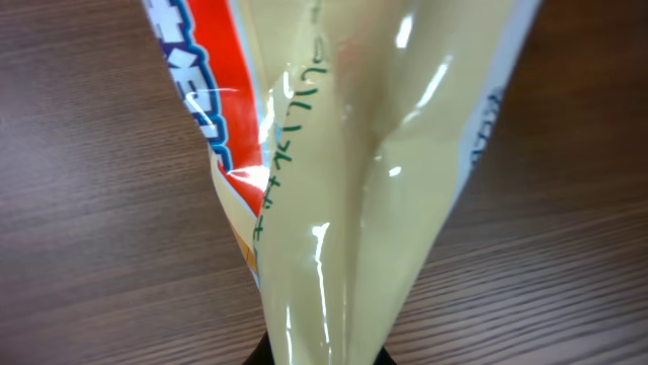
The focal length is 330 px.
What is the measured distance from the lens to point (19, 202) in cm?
24.0

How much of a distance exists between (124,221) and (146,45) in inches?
5.27

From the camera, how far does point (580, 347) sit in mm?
297

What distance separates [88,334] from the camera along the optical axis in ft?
0.82

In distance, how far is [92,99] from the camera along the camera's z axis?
0.792 feet

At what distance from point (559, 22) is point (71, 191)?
1.372 ft

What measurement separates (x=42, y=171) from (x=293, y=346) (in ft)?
0.89

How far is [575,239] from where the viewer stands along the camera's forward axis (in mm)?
291

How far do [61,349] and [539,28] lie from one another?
46.3cm

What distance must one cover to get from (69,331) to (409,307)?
268mm

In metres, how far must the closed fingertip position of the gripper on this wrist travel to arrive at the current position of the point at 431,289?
0.21

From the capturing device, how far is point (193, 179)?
252 millimetres

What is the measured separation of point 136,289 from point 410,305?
221 mm

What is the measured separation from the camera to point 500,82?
10.82 inches

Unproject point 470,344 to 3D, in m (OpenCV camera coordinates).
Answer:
(0.131, 0.142, 0.285)

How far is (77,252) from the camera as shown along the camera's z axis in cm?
24.6

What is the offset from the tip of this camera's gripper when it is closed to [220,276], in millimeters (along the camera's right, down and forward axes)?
(-79, 39, 163)

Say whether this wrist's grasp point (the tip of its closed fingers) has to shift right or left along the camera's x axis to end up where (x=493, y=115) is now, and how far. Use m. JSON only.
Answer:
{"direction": "right", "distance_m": 0.147}

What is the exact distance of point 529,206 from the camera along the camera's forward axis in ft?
0.93

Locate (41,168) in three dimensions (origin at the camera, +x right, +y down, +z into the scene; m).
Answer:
(-0.207, -0.010, 0.240)

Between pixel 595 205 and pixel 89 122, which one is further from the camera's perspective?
pixel 595 205

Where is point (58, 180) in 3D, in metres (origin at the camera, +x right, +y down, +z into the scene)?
(-0.195, -0.001, 0.242)

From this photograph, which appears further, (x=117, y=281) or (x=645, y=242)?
(x=645, y=242)

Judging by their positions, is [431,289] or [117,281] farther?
[431,289]

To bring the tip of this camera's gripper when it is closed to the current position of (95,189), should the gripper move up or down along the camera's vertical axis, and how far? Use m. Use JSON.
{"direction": "up", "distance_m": 0.029}
